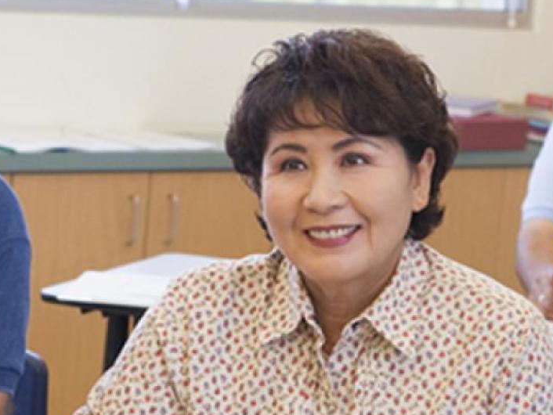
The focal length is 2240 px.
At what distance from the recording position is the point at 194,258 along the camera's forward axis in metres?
5.14

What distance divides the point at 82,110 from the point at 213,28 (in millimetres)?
550

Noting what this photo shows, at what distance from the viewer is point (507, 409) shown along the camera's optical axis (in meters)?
2.93

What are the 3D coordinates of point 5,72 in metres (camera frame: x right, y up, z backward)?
(-0.78, 0.39, -6.44)

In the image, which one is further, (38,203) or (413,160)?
(38,203)

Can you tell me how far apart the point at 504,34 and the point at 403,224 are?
484cm

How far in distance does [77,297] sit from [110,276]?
30 cm

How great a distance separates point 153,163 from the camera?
622cm

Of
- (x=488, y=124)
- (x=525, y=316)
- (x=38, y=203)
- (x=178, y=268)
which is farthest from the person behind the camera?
(x=488, y=124)

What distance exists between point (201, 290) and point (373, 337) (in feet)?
0.85

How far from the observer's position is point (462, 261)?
732cm

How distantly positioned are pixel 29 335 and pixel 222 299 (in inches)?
117

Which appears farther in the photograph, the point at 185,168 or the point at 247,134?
the point at 185,168

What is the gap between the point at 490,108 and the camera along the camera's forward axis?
7.37 meters

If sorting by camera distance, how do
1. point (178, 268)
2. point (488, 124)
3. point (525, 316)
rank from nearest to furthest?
1. point (525, 316)
2. point (178, 268)
3. point (488, 124)

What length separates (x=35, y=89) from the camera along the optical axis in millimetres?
6537

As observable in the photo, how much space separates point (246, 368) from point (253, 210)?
11.5 ft

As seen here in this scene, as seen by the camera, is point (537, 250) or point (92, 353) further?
point (92, 353)

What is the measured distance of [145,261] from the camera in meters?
4.97

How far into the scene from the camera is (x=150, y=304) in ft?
14.1

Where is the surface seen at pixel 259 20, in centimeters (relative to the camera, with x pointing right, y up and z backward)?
(-5, 60, -714)

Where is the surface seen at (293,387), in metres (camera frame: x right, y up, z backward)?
(0.02, -0.24, -3.04)

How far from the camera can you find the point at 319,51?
308 centimetres
